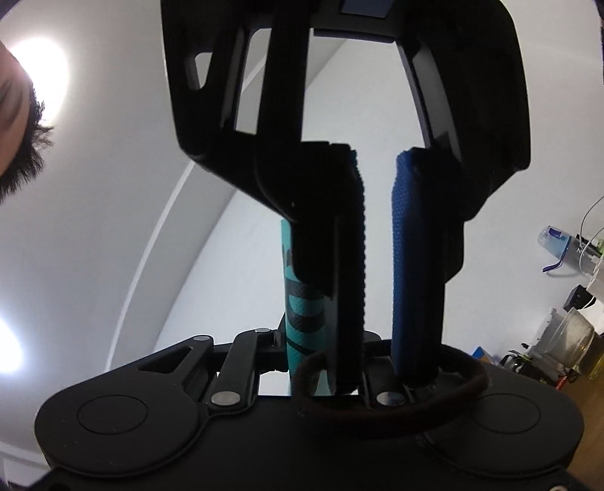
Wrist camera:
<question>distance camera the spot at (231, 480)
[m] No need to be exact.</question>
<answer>Looks like 0.04 metres.</answer>
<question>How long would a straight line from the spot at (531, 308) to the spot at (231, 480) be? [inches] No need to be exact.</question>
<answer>About 28 inches.</answer>
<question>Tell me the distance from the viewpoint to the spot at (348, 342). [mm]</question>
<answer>Somewhere near 70 millimetres.</answer>
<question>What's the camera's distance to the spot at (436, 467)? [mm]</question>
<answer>Roughly 38 millimetres from the viewpoint.</answer>
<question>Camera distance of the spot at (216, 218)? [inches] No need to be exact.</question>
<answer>Roughly 53 inches.</answer>
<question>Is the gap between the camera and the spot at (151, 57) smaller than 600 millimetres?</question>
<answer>no</answer>
